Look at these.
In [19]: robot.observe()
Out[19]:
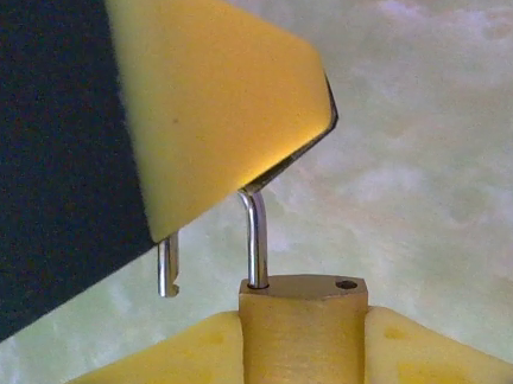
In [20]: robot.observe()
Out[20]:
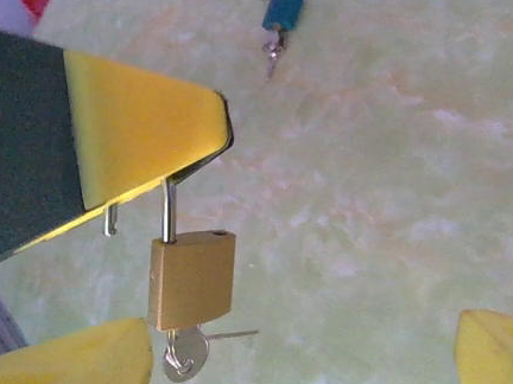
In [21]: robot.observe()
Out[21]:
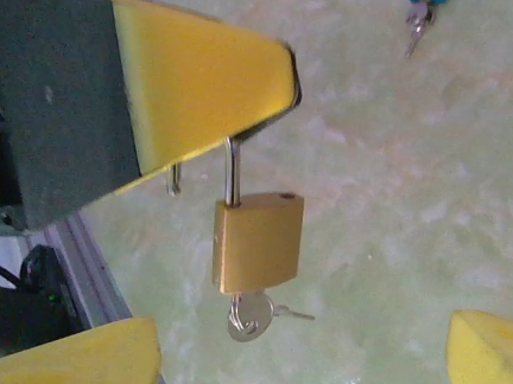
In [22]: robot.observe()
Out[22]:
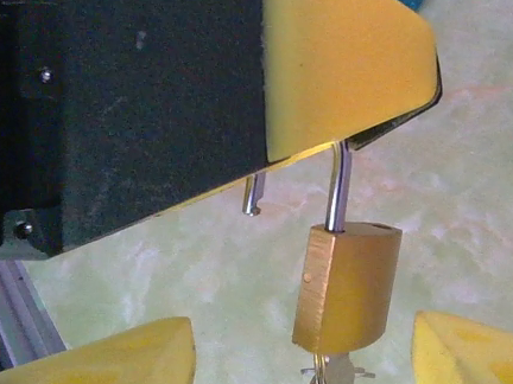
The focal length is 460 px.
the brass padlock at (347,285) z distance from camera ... 9.1 cm
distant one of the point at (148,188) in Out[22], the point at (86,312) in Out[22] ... The point at (86,312) in Out[22]
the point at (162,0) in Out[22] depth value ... 6.7 cm
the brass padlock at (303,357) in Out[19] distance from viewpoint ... 8.3 cm
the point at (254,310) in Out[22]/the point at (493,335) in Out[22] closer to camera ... The point at (493,335) in Out[22]
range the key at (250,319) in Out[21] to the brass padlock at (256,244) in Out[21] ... 2.5 cm
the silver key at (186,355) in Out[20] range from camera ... 14.0 cm
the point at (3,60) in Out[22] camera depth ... 8.0 cm
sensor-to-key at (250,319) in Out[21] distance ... 13.6 cm
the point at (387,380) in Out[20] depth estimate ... 20.3 cm
